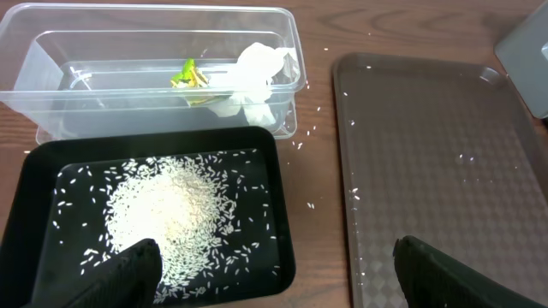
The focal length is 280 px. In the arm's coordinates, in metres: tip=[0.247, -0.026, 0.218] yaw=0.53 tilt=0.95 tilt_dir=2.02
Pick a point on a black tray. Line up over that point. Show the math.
Black tray: pixel (40, 266)
Going straight down, the gripper lands at: (251, 285)
Error right in the picture ≈ -0.216 m
Error up in the picture ≈ 0.014 m
Picture right, in the arm's axes = (cos(yaw), sin(yaw)) = (cos(0.53), sin(0.53)) = (0.863, 0.506)
Picture up, in the arm's axes = (-sin(yaw), cos(yaw)) = (-0.506, 0.863)
Move = error right × picture right + error up × picture up = -0.216 × (0.863, 0.506) + 0.014 × (-0.506, 0.863) = (-0.193, -0.097) m
New position = tip + move = (0.247, -0.026) + (-0.193, -0.097) = (0.054, -0.123) m
Distance to move = √((-0.193)² + (-0.097)²) = 0.216 m
Lined up to begin with (within 0.02 m)? 0.216 ≥ 0.02, so no
